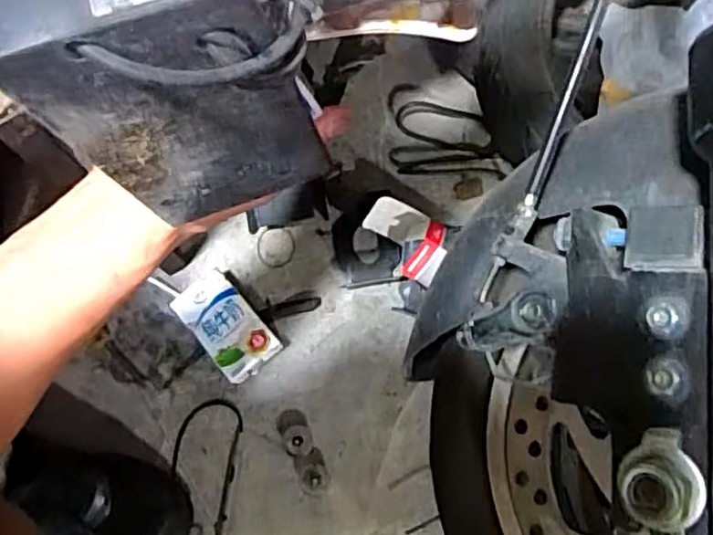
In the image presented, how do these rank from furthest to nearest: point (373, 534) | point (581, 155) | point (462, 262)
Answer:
1. point (373, 534)
2. point (462, 262)
3. point (581, 155)

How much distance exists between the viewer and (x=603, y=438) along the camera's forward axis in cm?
24.2

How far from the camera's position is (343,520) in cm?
71.8

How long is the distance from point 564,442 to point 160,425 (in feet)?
1.809

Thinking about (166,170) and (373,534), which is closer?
(166,170)

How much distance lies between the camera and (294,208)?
2.458 ft

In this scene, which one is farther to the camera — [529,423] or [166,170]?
[166,170]

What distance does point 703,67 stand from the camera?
0.180 meters

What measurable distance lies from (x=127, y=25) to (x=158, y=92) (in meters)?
0.042

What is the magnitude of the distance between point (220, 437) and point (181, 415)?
0.159 ft

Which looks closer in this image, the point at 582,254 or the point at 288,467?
the point at 582,254

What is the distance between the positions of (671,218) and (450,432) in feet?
0.469

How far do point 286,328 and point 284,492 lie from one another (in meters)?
0.171

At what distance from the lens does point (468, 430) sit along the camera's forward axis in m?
0.300

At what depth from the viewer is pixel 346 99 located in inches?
31.41

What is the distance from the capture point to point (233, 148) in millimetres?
304

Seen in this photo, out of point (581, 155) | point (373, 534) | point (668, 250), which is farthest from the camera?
point (373, 534)

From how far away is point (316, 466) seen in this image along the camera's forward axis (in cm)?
71.5

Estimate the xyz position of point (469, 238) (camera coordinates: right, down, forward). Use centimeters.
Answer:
(4.6, -1.2, 28.1)

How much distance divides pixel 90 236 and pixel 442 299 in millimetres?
218

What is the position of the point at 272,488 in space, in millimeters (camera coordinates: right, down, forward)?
(-87, 230, 722)

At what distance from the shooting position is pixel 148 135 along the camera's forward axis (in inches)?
10.88

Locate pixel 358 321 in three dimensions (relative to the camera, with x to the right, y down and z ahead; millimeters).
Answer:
(2, 59, 759)
